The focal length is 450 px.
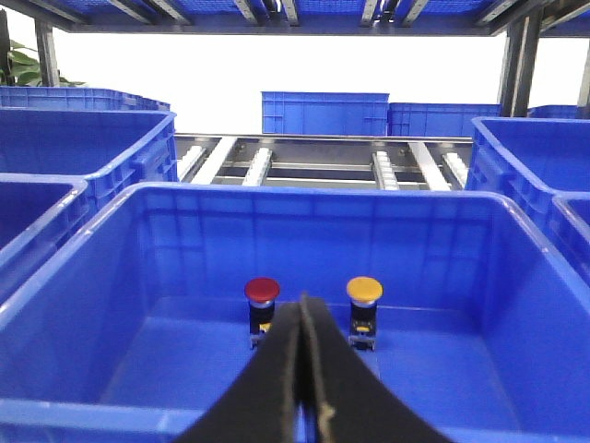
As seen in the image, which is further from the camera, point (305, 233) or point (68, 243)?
point (305, 233)

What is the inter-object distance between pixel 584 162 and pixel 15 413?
2.886 feet

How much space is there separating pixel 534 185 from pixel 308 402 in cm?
53.0

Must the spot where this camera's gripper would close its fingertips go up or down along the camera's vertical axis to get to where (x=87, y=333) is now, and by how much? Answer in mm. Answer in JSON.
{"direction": "down", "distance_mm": 80}

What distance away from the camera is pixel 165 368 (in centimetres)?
48.7

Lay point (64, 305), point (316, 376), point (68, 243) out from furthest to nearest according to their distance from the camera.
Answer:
point (68, 243), point (64, 305), point (316, 376)

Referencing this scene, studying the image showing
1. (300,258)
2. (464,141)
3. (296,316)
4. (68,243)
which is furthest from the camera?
(464,141)

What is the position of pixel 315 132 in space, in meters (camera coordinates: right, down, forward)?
(0.079, -0.264, 1.529)

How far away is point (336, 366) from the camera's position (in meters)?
0.081

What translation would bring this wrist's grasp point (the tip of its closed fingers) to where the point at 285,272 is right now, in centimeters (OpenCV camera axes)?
(-1.2, 4.5, 44.5)

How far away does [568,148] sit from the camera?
0.791 meters

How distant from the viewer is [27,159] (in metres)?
0.880

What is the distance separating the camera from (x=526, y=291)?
422 millimetres

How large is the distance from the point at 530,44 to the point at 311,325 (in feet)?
6.602

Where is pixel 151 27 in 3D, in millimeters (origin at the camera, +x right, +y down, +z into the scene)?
(-631, -823, 2052)

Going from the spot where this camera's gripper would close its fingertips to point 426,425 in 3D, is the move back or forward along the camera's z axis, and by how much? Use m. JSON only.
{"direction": "back", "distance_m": 0.052}

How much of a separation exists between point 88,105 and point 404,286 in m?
1.389

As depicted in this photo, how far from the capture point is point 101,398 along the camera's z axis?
17.58 inches

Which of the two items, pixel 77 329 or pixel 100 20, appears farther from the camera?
pixel 100 20

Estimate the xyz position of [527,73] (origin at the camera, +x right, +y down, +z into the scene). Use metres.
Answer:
(0.920, -0.537, 1.789)

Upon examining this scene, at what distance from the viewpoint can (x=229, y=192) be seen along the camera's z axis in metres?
0.519

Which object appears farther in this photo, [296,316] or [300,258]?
[300,258]

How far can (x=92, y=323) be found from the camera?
1.404ft

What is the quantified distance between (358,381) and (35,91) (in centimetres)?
178.8

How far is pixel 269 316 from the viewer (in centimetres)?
49.5

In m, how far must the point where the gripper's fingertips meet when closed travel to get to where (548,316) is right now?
0.343

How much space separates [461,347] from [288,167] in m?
0.758
